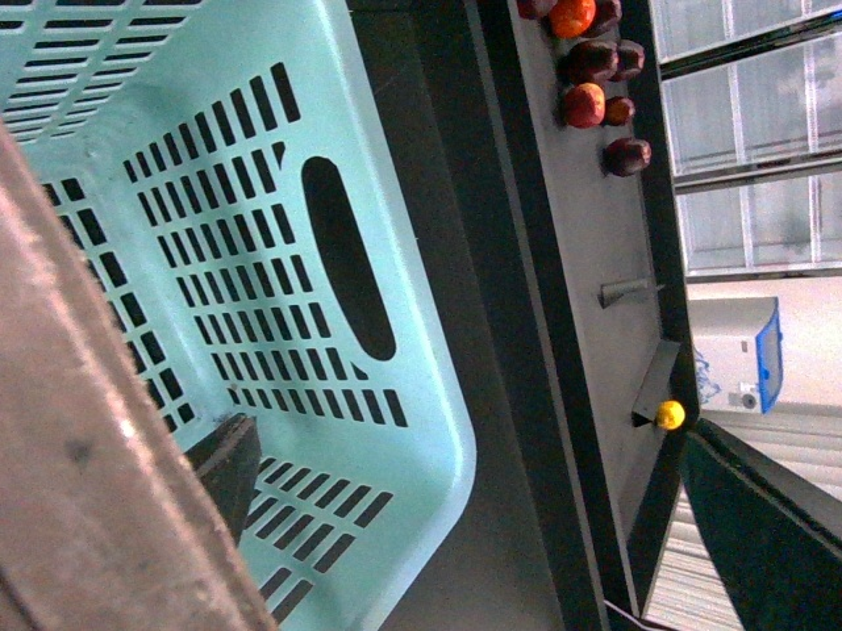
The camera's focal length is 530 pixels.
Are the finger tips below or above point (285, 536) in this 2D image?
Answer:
Above.
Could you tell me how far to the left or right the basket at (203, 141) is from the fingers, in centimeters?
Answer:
Left: 12.3 cm.
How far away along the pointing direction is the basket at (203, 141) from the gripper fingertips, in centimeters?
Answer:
20.8 cm.
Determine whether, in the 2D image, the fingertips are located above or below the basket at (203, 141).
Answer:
Below.
